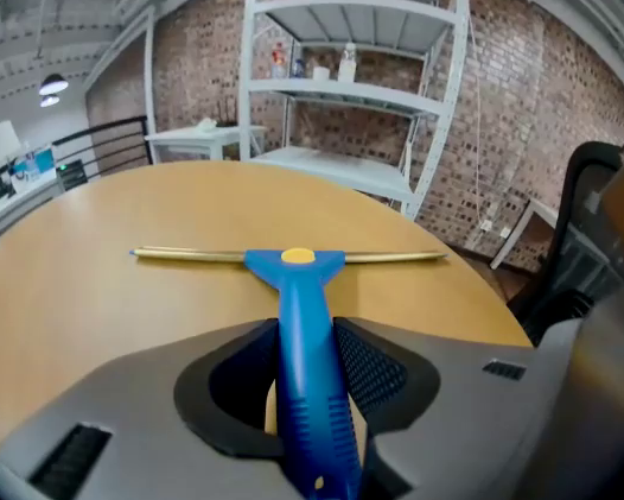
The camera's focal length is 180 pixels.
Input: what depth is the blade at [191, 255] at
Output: 16.3 cm
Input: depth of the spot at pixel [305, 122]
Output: 129.8 cm
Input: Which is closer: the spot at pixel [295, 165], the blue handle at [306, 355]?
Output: the blue handle at [306, 355]
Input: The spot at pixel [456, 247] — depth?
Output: 141.6 cm
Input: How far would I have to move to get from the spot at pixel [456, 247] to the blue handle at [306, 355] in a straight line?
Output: 188.3 cm
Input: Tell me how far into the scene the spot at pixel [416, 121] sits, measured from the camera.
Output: 96.8 cm
